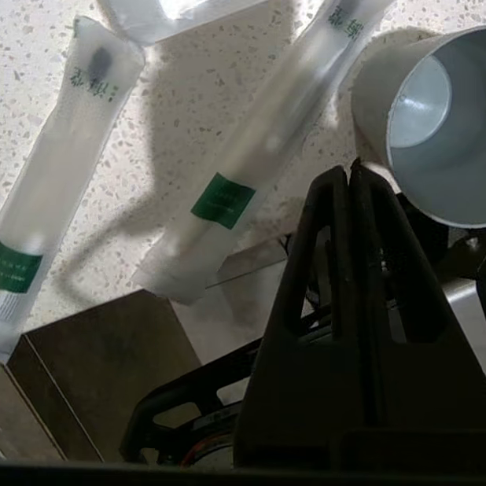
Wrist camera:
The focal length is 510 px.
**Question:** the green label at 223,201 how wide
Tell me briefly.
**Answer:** 0.026 meters wide.

